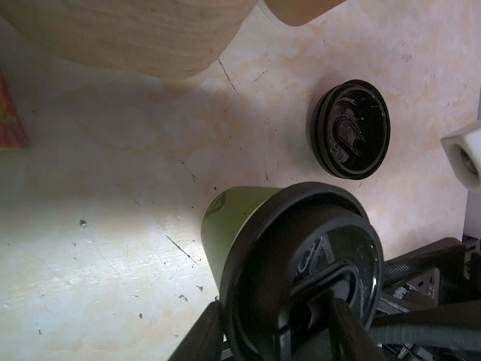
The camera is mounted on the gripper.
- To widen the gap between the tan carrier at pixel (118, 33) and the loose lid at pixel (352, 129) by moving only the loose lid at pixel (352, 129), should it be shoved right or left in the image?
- right
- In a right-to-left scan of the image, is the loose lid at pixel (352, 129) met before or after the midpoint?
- before
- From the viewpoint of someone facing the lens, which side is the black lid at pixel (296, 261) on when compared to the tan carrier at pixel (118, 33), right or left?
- left
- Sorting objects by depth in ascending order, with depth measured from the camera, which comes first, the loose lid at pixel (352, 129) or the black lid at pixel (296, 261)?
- the black lid
